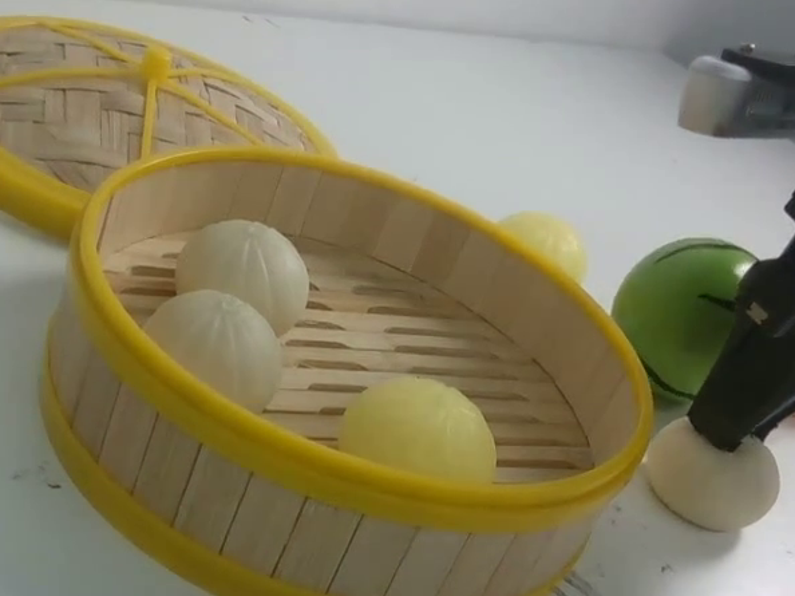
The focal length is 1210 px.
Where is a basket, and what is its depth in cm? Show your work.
Location: (371, 552)
Edges: (67, 284), (598, 512)
Size in pixels = √((598 - 67)² + (512 - 284)²) = 578 px
Actual size ≈ 19.0 cm
Distance from the camera = focal length · actual size / size in pixels = 1210 · 19.0 / 578 = 39.8 cm
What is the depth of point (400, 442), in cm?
39.3
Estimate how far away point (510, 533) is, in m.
0.379
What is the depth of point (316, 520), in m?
0.367
